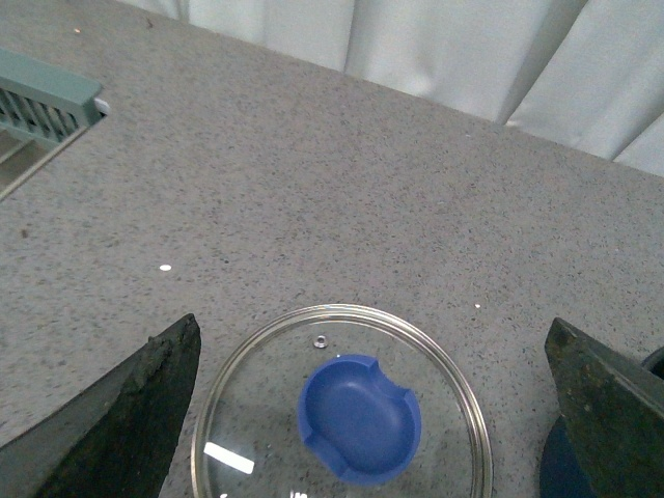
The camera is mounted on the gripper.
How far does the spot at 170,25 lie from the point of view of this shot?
0.494 m.
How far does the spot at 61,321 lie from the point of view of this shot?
0.258 m.
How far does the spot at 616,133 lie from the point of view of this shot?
0.438 m.
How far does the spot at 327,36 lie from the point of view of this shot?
0.456 m.
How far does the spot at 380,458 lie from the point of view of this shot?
0.191 m.
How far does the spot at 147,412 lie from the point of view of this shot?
0.076 m.
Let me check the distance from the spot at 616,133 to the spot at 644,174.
0.058 m.
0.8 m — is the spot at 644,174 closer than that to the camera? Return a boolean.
True
